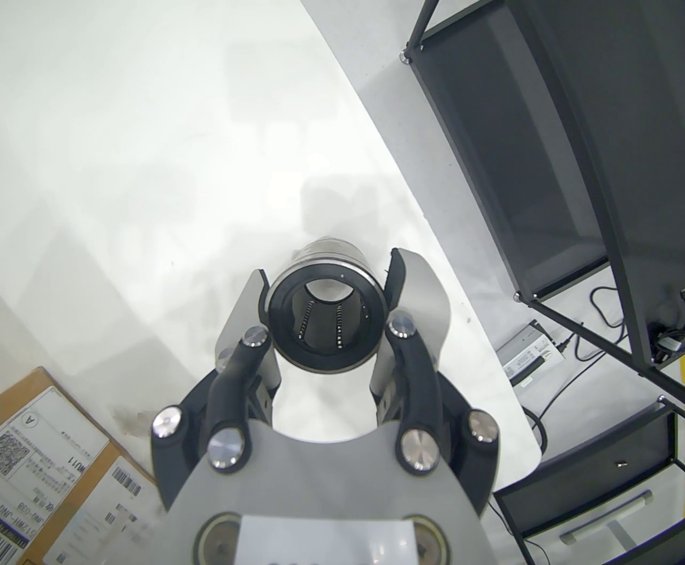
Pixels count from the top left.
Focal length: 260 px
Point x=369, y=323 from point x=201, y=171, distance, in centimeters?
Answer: 14.9
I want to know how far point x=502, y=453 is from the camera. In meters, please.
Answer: 0.234
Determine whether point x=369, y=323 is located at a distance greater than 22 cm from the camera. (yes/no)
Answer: No
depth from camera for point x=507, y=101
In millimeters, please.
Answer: 672
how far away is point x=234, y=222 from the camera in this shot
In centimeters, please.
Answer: 17.6
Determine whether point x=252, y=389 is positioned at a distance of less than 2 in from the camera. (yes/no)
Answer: No
